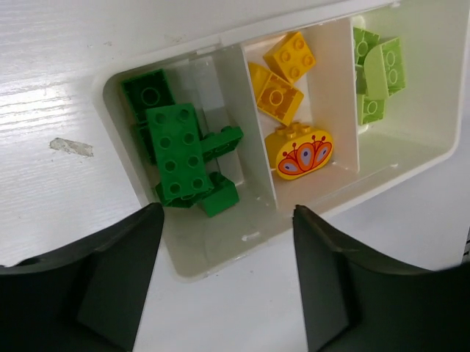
(1) Do you know how wide the dark green lego near (172,124) is? Measure in inches. Return JSON.
Solution: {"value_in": 1.2}
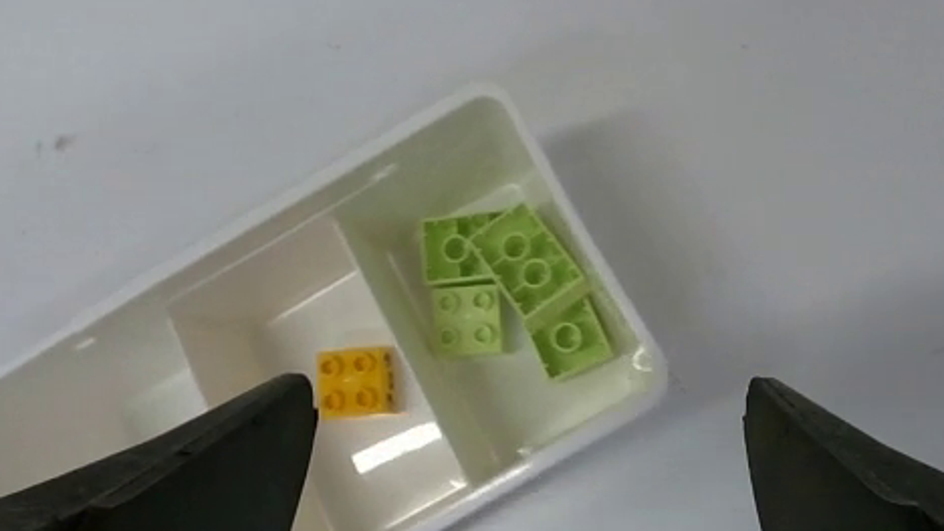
(2) Do you know how wide the square green brick near (468,309) is? Measure in inches. Return JSON.
Solution: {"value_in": 1.2}
